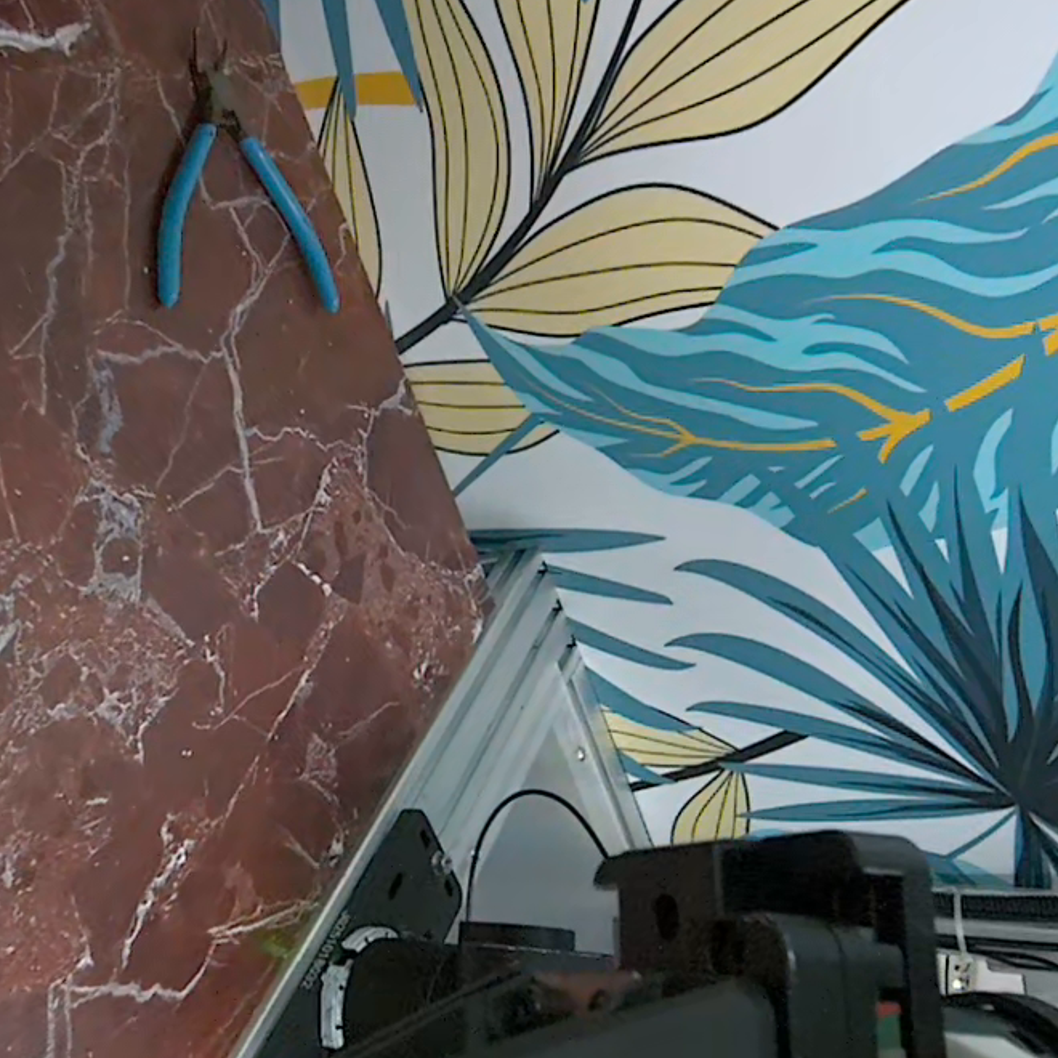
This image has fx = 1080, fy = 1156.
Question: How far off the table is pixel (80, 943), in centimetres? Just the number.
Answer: 0.0

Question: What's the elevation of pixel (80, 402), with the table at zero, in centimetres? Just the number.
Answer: 0.0

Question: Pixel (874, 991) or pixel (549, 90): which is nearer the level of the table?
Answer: pixel (549, 90)

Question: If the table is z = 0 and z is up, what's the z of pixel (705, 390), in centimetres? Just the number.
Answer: 14.2

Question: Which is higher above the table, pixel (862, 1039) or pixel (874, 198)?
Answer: pixel (862, 1039)

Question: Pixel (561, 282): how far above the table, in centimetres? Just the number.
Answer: 7.8

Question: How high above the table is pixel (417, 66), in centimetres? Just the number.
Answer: 3.7

